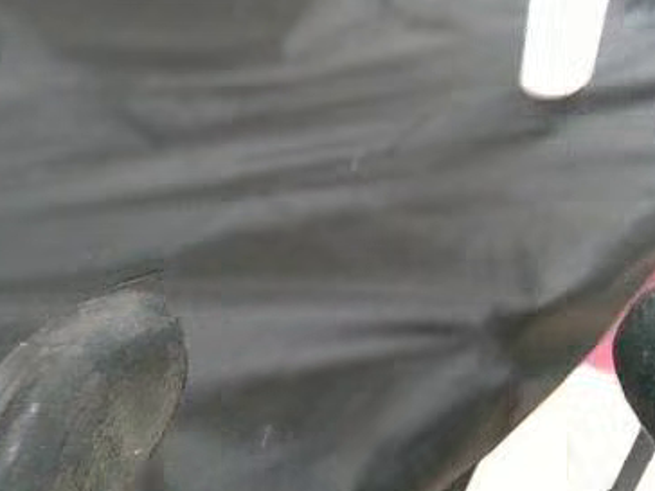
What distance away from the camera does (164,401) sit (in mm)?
93

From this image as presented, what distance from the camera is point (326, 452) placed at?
0.636 ft

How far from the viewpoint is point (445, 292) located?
0.248 m

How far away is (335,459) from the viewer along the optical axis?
19.3 cm

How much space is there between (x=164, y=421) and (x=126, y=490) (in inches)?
0.61

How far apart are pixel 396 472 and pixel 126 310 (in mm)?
129

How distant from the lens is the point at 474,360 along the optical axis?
0.229m

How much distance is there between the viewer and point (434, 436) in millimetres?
208

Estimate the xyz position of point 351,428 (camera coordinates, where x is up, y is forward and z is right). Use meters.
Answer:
(-0.051, 0.201, 0.007)

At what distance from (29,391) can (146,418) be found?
0.019 metres

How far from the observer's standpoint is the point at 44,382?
70mm

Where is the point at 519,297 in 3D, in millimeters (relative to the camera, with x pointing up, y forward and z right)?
(-18, 247, 65)

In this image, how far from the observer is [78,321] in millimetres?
84

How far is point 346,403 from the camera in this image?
0.207m

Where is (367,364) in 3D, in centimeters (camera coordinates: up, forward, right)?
(-3.6, 21.9, 1.2)
